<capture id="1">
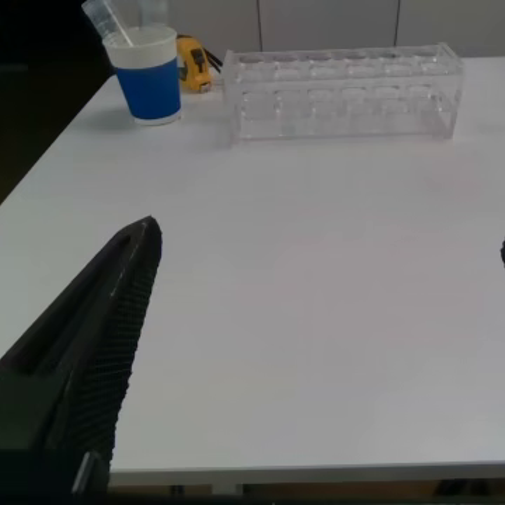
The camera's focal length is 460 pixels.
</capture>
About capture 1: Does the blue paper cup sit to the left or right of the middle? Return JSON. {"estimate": "left"}
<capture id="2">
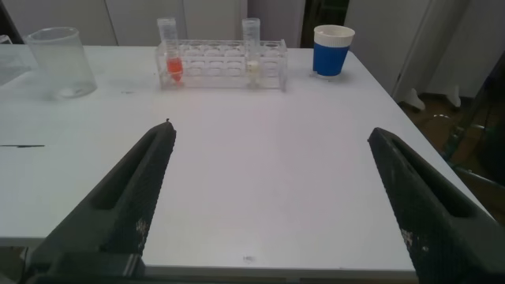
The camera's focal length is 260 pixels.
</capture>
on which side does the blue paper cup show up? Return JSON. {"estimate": "right"}
